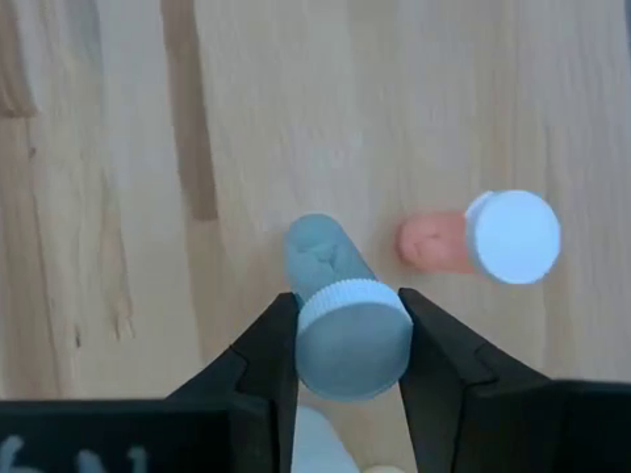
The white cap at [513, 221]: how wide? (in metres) about 0.027 m
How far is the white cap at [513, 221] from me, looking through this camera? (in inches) about 4.6 in
